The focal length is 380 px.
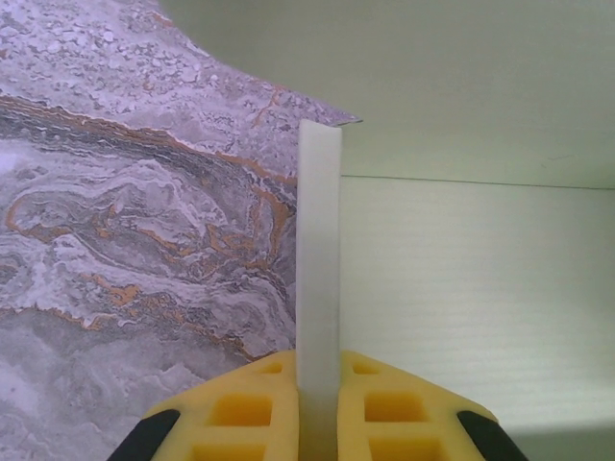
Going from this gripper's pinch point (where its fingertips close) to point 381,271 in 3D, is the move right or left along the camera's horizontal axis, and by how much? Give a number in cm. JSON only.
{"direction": "right", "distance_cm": 1.9}

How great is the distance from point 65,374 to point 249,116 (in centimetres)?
9.1

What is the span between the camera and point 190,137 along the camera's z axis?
0.118m

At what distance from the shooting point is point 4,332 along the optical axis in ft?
0.328

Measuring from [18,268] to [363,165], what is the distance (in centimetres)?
10.4

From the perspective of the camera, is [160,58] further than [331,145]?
Yes

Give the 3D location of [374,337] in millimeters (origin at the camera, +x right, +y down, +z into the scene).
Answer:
(18, 31, 110)

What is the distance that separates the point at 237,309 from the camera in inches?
4.39

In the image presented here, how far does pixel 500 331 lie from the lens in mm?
114

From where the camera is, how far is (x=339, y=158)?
3.01 inches

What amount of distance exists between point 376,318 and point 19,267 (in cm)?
10.1

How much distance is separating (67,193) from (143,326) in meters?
0.045

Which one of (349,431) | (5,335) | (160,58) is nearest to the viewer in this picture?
(349,431)

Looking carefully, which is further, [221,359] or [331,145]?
[221,359]

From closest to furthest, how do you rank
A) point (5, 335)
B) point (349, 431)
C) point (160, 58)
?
point (349, 431) < point (5, 335) < point (160, 58)

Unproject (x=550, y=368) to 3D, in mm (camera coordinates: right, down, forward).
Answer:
(73, 42, 114)

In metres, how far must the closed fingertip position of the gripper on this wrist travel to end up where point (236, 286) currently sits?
0.036

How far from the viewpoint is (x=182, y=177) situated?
0.379 ft

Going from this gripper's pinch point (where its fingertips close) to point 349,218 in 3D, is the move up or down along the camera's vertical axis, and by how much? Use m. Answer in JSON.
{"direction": "up", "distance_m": 0.039}

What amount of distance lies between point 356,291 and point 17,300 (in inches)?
3.70

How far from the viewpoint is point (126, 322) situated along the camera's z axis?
106 millimetres

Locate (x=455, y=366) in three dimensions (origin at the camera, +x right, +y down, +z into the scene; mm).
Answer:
(42, 40, 111)

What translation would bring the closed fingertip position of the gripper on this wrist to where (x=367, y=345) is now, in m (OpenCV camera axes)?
(0.015, -0.002, 0.017)

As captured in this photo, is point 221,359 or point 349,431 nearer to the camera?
point 349,431

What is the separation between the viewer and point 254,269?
114mm

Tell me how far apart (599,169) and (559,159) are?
16 millimetres

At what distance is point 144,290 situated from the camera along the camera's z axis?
0.354 feet
